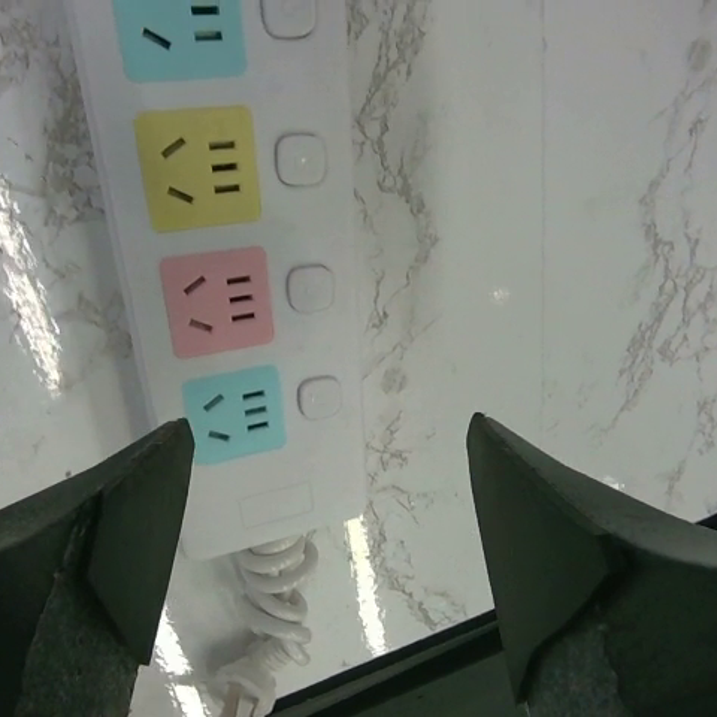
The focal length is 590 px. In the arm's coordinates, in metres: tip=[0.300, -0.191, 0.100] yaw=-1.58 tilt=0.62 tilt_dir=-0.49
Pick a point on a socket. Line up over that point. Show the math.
Socket: pixel (233, 410)
Where the gripper would land: (273, 358)
Offset right in the picture ~ -0.015 m
Offset up in the picture ~ -0.018 m
Picture right, in the arm's axes = (cos(yaw), sin(yaw)) = (cos(-1.58), sin(-1.58)) = (-0.009, -1.000)
Picture up, in the arm's axes = (-sin(yaw), cos(yaw)) = (1.000, -0.009)
Move = offset right * picture right + offset up * picture up = -0.015 * (-0.009, -1.000) + (-0.018) * (1.000, -0.009) = (-0.018, 0.015) m
Target = tip + move = (0.300, -0.191) + (-0.018, 0.015) = (0.282, -0.176) m
Distance to move = sqrt((-0.018)**2 + 0.015**2) = 0.023 m
Lined up to begin with (within 0.02 m)? 0.023 >= 0.02, so no
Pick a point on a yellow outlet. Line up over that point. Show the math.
Yellow outlet: pixel (197, 153)
Where the gripper would land: (273, 358)
Offset right in the picture ~ -0.021 m
Offset up in the picture ~ 0.068 m
Picture right, in the arm's axes = (cos(yaw), sin(yaw)) = (cos(-1.58), sin(-1.58)) = (-0.009, -1.000)
Picture up, in the arm's axes = (-sin(yaw), cos(yaw)) = (1.000, -0.009)
Move = offset right * picture right + offset up * picture up = -0.021 * (-0.009, -1.000) + 0.068 * (1.000, -0.009) = (0.068, 0.020) m
Target = tip + move = (0.300, -0.191) + (0.068, 0.020) = (0.368, -0.171) m
Distance to move = sqrt(0.068**2 + 0.020**2) = 0.071 m
Lined up to begin with (within 0.02 m)? 0.071 >= 0.02, so no
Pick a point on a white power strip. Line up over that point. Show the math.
White power strip: pixel (217, 97)
Where the gripper would land: (273, 358)
Offset right in the picture ~ -0.014 m
Offset up in the picture ~ 0.083 m
Picture right, in the arm's axes = (cos(yaw), sin(yaw)) = (cos(-1.58), sin(-1.58)) = (-0.009, -1.000)
Picture up, in the arm's axes = (-sin(yaw), cos(yaw)) = (1.000, -0.009)
Move = offset right * picture right + offset up * picture up = -0.014 * (-0.009, -1.000) + 0.083 * (1.000, -0.009) = (0.083, 0.013) m
Target = tip + move = (0.300, -0.191) + (0.083, 0.013) = (0.383, -0.178) m
Distance to move = sqrt(0.083**2 + 0.013**2) = 0.084 m
Lined up to begin with (within 0.02 m)? 0.084 >= 0.02, so no
